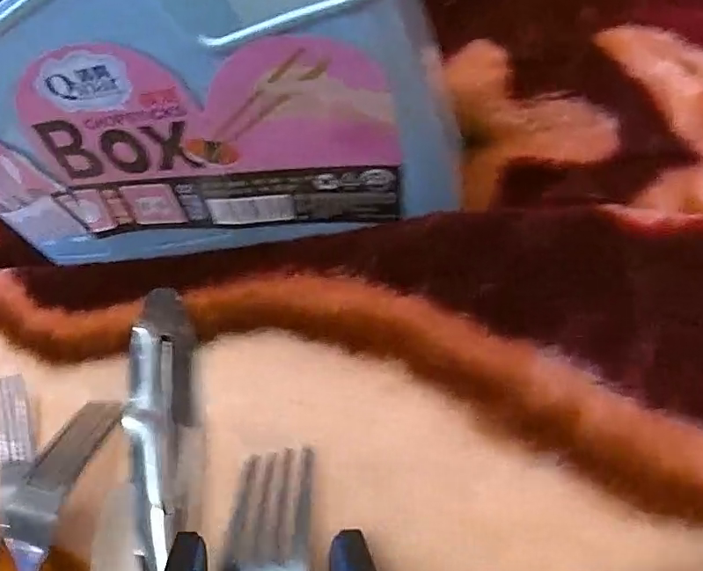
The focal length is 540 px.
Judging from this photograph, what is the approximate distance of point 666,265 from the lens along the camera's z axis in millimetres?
127

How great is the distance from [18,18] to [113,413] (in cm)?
12.5

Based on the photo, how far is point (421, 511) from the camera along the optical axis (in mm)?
114

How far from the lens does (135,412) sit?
0.14 meters

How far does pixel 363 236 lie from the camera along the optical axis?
0.17 metres

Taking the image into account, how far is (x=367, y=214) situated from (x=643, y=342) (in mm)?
89

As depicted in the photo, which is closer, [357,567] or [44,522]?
[357,567]

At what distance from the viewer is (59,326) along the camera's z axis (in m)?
0.19

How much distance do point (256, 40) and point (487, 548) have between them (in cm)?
12.6

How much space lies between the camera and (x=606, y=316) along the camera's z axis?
125 millimetres

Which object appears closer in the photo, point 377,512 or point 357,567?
point 357,567

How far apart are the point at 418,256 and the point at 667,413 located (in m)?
0.08

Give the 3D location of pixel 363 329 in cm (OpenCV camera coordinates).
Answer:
(0.3, 1.2, 14.6)

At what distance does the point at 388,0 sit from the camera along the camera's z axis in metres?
0.12

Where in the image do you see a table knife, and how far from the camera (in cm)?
(155, 415), 14.1 cm

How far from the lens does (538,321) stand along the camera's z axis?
13.1cm

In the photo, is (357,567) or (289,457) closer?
(357,567)

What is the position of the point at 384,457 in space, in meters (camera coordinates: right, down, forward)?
(0.008, 0.040, 0.124)
